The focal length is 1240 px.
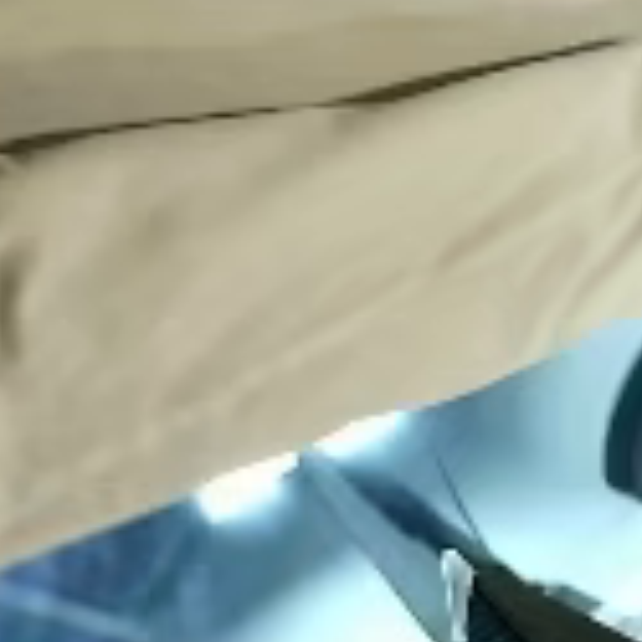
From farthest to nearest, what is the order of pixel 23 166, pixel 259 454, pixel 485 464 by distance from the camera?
1. pixel 485 464
2. pixel 259 454
3. pixel 23 166

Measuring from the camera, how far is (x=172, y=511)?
0.354m

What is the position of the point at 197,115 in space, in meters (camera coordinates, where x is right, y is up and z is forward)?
(-0.030, 0.050, 0.306)

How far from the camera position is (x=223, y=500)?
37.3cm

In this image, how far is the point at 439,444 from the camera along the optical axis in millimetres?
479

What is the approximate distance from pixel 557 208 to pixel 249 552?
0.180 meters

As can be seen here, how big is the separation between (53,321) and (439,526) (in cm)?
26.2

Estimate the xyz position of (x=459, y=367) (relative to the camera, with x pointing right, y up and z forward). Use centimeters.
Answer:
(5.1, -1.7, 46.2)

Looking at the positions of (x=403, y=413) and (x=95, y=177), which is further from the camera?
(x=403, y=413)

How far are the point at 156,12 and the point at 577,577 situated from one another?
1.566 ft

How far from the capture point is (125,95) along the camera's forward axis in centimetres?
28.3

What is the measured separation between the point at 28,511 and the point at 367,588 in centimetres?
20.5

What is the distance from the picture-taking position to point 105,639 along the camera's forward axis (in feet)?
1.146

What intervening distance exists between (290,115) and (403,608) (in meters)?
0.248

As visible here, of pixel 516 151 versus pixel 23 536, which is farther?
pixel 516 151

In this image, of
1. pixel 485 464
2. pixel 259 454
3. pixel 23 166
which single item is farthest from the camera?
pixel 485 464

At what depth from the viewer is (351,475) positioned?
432mm

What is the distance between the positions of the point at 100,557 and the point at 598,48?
0.856 feet

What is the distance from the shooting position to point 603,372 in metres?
0.591

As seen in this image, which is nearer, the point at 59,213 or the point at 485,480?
the point at 59,213

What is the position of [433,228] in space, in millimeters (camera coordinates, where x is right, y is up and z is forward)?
(36, 30, 411)

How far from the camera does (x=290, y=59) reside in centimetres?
32.6

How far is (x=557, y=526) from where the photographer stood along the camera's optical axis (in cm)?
61.8
